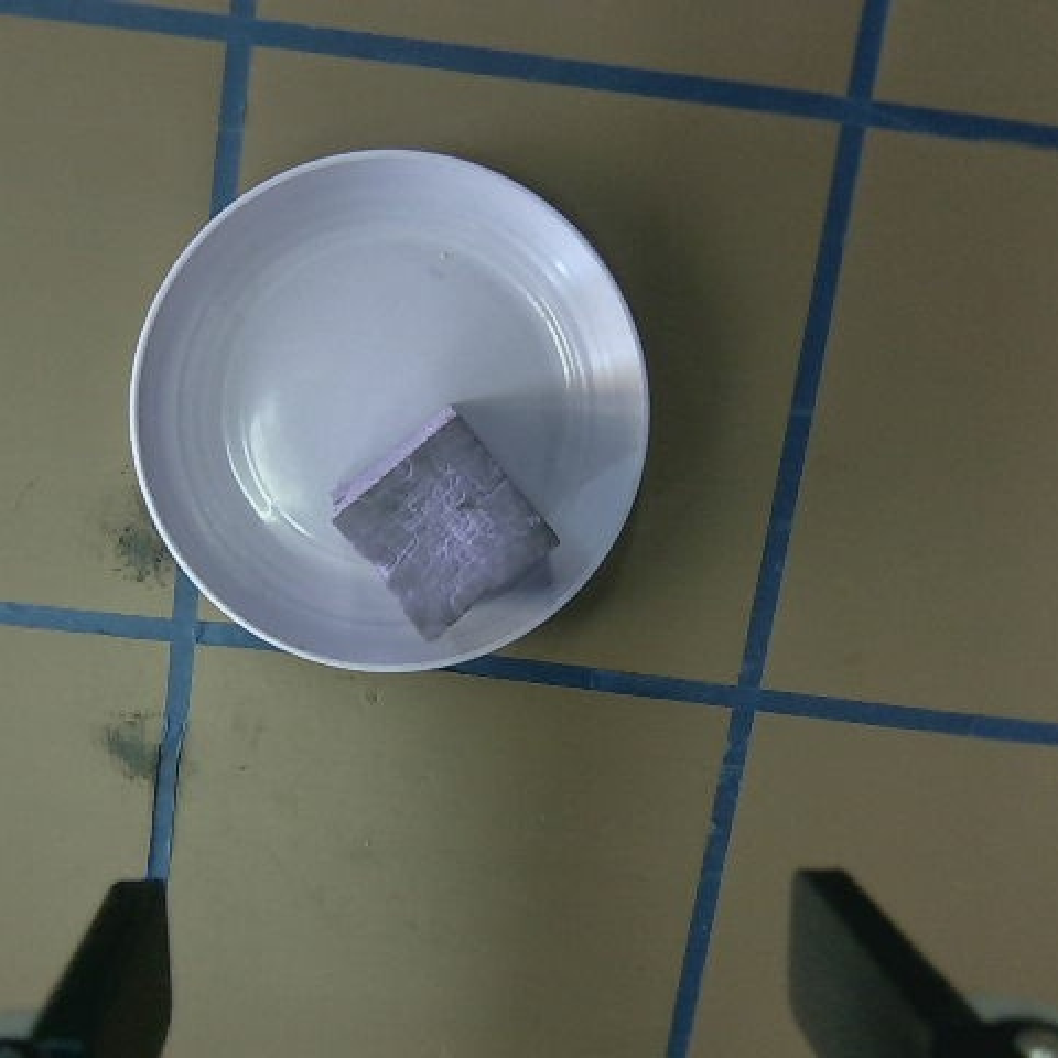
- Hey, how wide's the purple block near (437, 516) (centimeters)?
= 6.1
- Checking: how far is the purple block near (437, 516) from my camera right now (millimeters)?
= 393
